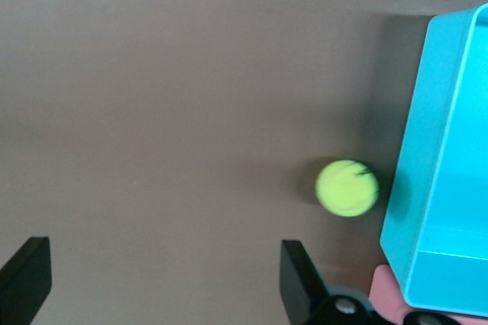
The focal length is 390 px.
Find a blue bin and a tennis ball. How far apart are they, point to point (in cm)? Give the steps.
Blue bin: pixel (448, 241), depth ≈ 50.4 cm
Tennis ball: pixel (347, 184), depth ≈ 44.0 cm
Offset across the image ≈ 18.1 cm
Depth offset = 50.4 − 44.0 = 6.4 cm
Straight-line distance = √(offset across the image² + depth offset²) = √(18.1² + 6.4²) = 19.2 cm
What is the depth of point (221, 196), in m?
0.515
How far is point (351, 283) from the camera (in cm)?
52.7
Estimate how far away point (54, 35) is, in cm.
48.6
